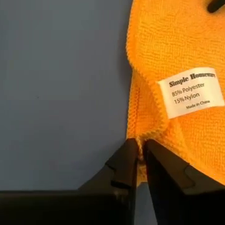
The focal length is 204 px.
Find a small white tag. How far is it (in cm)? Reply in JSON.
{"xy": [192, 92], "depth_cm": 11.3}
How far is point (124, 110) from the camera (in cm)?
11.6
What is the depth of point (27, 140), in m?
0.103
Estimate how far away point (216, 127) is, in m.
0.126
